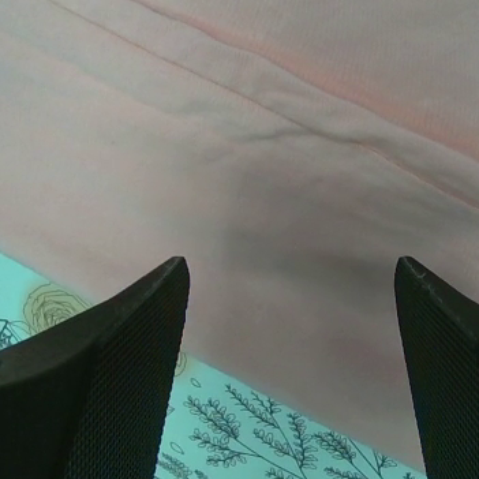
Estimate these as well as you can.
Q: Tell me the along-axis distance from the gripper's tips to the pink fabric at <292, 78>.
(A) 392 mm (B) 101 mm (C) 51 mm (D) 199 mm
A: C
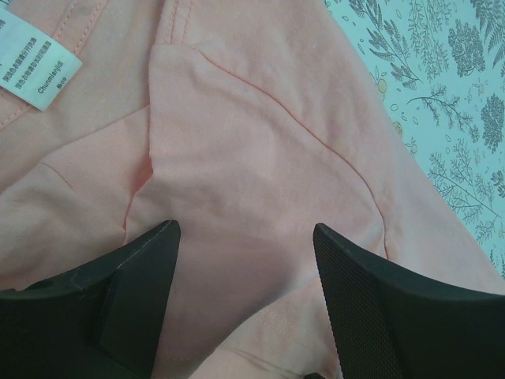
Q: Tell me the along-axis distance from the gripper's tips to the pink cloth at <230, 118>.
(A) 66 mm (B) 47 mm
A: B
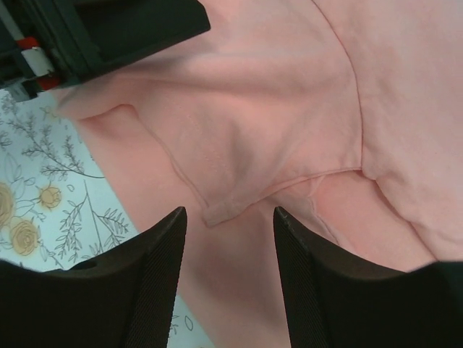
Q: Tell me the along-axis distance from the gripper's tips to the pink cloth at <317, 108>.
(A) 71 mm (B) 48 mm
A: B
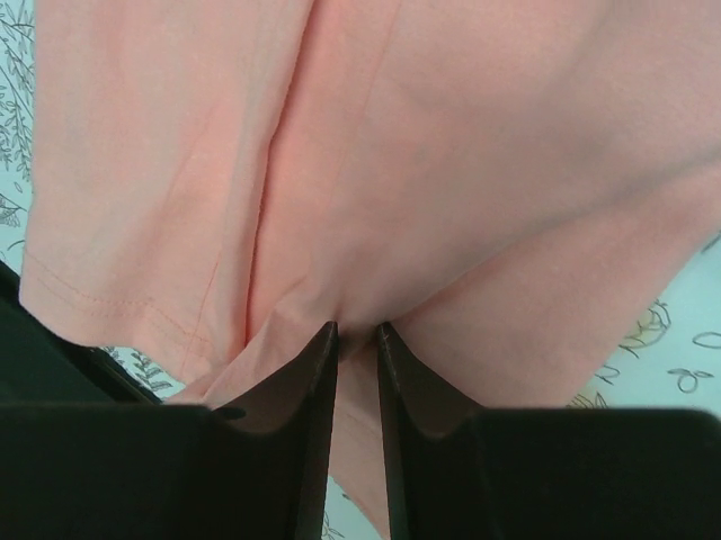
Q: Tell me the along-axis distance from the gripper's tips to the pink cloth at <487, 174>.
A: 16 mm.
